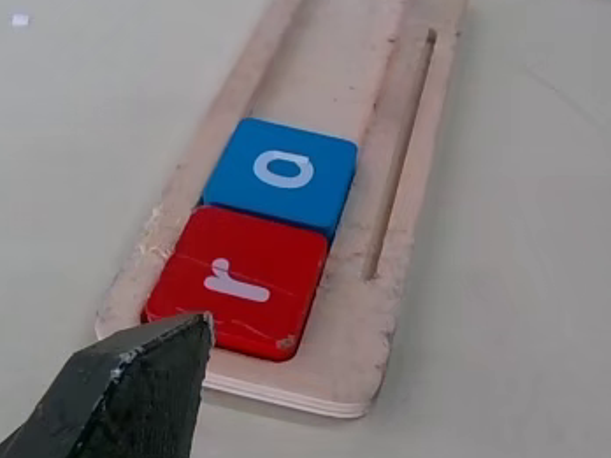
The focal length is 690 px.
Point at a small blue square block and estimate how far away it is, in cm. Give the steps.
Location: (278, 172)
Edges: (222, 157), (347, 192)
Size in the image = sqrt((347 - 222)^2 + (192 - 157)^2) = 130 px
Physical size: about 3.2 cm
Distance from the camera = focal length * physical size / size in the image = 690 * 3.2 / 130 = 17.0 cm
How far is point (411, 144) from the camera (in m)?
0.183
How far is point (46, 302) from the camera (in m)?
0.143
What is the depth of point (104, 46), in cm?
19.3
